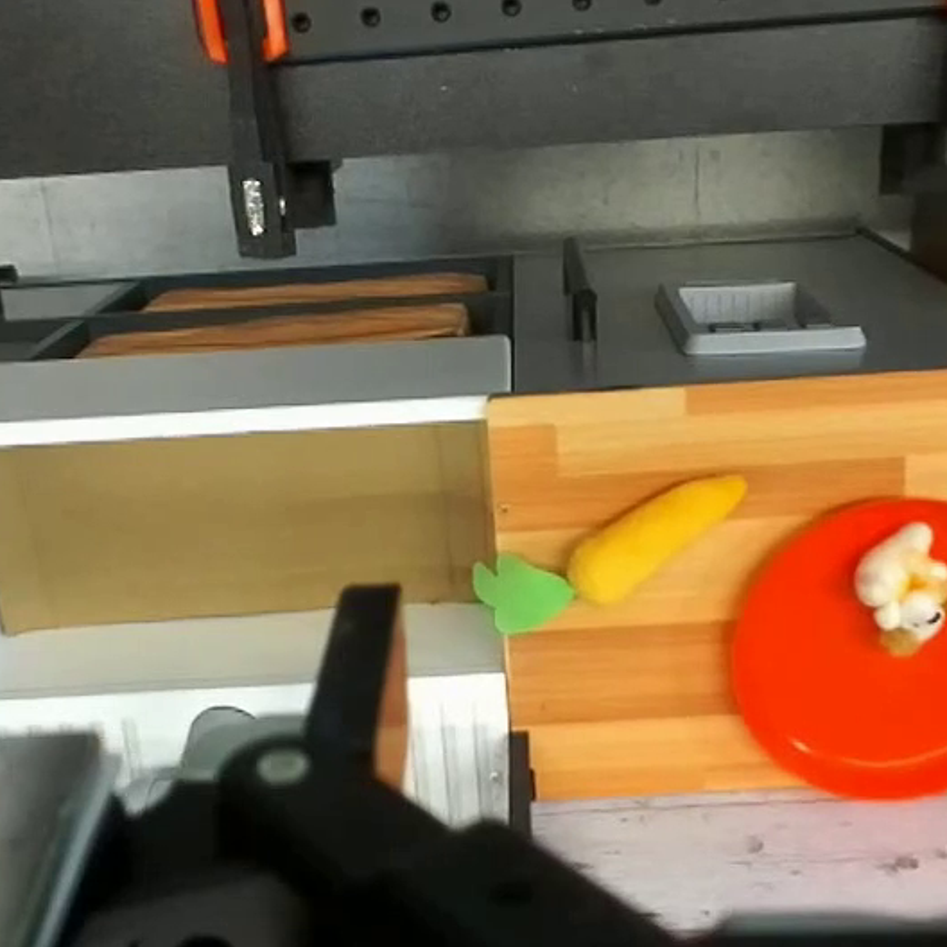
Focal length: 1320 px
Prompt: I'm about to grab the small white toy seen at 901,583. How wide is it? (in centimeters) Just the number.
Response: 4.5

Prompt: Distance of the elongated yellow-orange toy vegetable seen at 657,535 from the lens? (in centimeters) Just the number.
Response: 70.6

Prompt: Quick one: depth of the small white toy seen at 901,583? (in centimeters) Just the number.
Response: 68.0

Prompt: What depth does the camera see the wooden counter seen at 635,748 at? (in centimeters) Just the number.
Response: 77.4

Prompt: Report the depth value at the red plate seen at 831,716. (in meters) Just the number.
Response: 0.755

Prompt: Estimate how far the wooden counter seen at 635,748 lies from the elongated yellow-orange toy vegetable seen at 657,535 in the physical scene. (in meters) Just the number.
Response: 0.145

